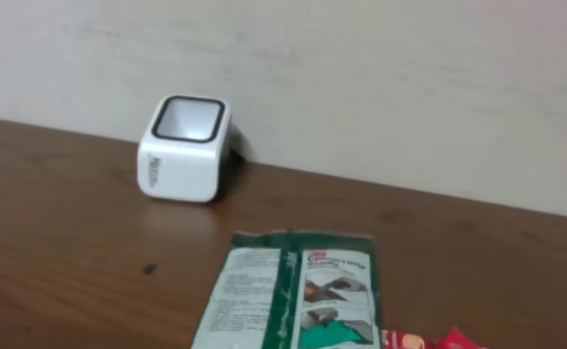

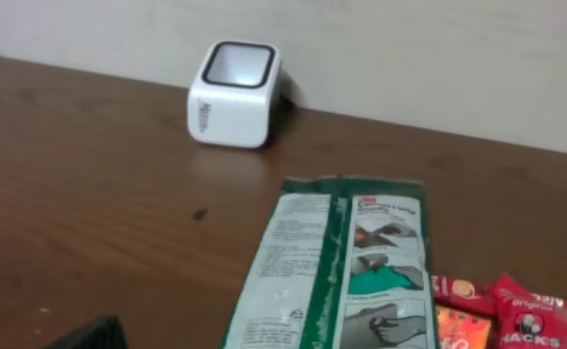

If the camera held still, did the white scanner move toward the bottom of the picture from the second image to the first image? yes
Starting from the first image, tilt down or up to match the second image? down
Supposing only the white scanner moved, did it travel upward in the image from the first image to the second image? yes
